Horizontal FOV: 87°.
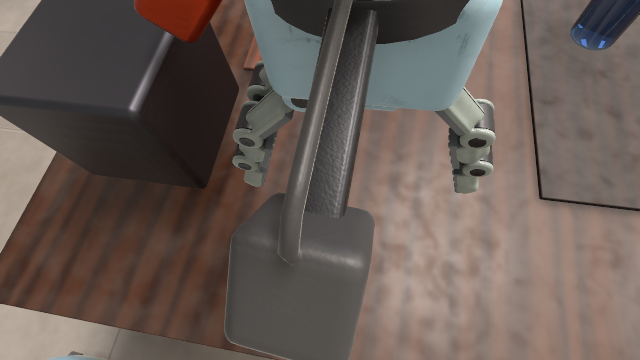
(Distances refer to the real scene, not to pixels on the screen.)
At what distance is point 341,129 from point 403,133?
18.56 inches

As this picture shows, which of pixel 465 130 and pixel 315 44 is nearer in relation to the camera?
pixel 315 44

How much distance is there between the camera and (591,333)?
1.280 feet

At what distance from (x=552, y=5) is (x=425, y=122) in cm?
33.2

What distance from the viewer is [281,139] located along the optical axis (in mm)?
534

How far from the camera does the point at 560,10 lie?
0.59 m

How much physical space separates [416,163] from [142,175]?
0.36m

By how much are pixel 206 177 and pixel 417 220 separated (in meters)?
0.28

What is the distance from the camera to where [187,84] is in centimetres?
34.4

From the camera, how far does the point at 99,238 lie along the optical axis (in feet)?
1.60

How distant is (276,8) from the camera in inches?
3.48

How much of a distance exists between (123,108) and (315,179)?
0.27 meters

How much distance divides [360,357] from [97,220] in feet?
1.36

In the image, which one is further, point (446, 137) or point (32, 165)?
point (32, 165)

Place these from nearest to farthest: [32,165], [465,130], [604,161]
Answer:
[465,130], [604,161], [32,165]

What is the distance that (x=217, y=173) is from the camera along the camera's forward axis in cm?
51.8

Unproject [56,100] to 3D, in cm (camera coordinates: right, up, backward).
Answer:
(-22.1, 6.7, -28.5)

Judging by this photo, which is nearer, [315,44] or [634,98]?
[315,44]

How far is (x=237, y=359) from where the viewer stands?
1114 mm

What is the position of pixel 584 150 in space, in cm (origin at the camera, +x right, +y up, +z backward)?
(37.0, 4.1, -47.6)

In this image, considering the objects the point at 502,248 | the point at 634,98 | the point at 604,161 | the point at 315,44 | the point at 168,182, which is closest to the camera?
the point at 315,44

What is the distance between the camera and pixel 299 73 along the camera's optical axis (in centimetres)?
11.1

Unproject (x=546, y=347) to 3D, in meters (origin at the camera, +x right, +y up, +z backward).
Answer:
(0.258, -0.191, -0.388)
